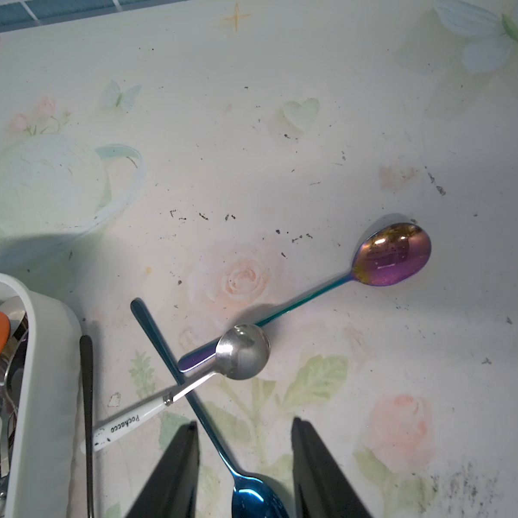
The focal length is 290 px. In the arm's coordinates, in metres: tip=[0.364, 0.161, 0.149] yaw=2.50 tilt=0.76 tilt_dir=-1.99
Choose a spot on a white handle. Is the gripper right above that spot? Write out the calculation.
White handle: at (128, 421)
Spot straight below the gripper: (272, 387)
Offset right in the image ≈ -0.118 m
Offset up in the image ≈ -0.028 m
Image right, in the arm's axes = (cos(yaw), sin(yaw)) = (cos(2.50), sin(2.50)) = (-0.801, 0.598)
Image up, in the arm's axes = (-sin(yaw), cos(yaw)) = (-0.598, -0.801)
Move = offset right × image right + offset up × image up = -0.118 × (-0.801, 0.598) + (-0.028) × (-0.598, -0.801) = (0.111, -0.048) m
New position = tip + move = (0.364, 0.161) + (0.111, -0.048) = (0.475, 0.113) m
Distance to move = √(0.111² + (-0.048)²) = 0.121 m
Lined up (within 0.02 m)? 0.121 ≥ 0.02, so no
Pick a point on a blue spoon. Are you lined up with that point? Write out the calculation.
Blue spoon: at (257, 498)
Spot straight below the gripper: (272, 387)
Offset right in the image ≈ -0.012 m
Offset up in the image ≈ -0.069 m
Image right, in the arm's axes = (cos(yaw), sin(yaw)) = (cos(2.50), sin(2.50)) = (-0.801, 0.598)
Image up, in the arm's axes = (-sin(yaw), cos(yaw)) = (-0.598, -0.801)
Move = offset right × image right + offset up × image up = -0.012 × (-0.801, 0.598) + (-0.069) × (-0.598, -0.801) = (0.051, 0.048) m
New position = tip + move = (0.364, 0.161) + (0.051, 0.048) = (0.415, 0.209) m
Distance to move = √(0.051² + 0.048²) = 0.070 m
Lined up (within 0.02 m)? 0.070 ≥ 0.02, so no
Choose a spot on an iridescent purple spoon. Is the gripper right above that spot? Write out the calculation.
Iridescent purple spoon: at (395, 254)
Spot straight below the gripper: (272, 387)
Offset right in the image ≈ 0.094 m
Offset up in the image ≈ 0.091 m
Image right, in the arm's axes = (cos(yaw), sin(yaw)) = (cos(2.50), sin(2.50)) = (-0.801, 0.598)
Image up, in the arm's axes = (-sin(yaw), cos(yaw)) = (-0.598, -0.801)
Move = offset right × image right + offset up × image up = 0.094 × (-0.801, 0.598) + 0.091 × (-0.598, -0.801) = (-0.130, -0.017) m
New position = tip + move = (0.364, 0.161) + (-0.130, -0.017) = (0.234, 0.144) m
Distance to move = √((-0.130)² + (-0.017)²) = 0.131 m
Lined up (within 0.02 m)? 0.131 ≥ 0.02, so no
